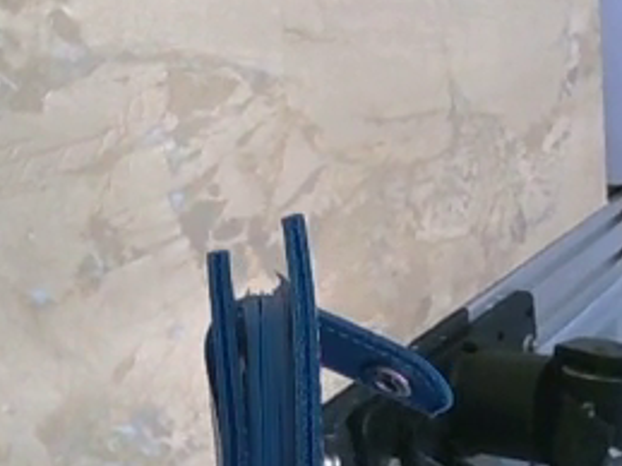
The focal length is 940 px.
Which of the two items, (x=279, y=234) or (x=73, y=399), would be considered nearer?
(x=73, y=399)

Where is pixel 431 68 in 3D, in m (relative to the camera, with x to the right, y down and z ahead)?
(0.067, -0.089, 0.533)

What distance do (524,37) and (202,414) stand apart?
35.4 centimetres

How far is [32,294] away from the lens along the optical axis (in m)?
0.331

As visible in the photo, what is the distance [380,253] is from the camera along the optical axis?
19.69 inches

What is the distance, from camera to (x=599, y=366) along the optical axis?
1.531 feet

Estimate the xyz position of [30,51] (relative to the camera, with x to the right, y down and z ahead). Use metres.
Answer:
(-0.095, -0.060, 0.331)

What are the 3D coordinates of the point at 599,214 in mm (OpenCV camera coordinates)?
(224, -13, 731)

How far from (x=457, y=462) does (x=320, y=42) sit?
0.252 metres

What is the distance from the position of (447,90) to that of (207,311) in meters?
0.221

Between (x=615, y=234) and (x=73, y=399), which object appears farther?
(x=615, y=234)

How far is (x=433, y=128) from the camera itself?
0.538 meters

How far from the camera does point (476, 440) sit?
52.3cm

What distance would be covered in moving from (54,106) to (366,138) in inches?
7.45

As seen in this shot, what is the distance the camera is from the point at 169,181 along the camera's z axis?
382mm

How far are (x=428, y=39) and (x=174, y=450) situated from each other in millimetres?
271

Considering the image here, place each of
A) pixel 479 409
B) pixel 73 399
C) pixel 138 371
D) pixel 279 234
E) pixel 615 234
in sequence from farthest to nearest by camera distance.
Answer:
pixel 615 234 → pixel 479 409 → pixel 279 234 → pixel 138 371 → pixel 73 399

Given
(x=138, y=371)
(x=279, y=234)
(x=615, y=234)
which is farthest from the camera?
(x=615, y=234)

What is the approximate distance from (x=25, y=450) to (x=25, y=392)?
21 millimetres

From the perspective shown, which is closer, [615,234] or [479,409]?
[479,409]

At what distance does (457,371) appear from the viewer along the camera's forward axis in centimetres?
53.2

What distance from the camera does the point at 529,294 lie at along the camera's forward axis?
24.66 inches

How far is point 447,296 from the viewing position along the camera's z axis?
559 mm
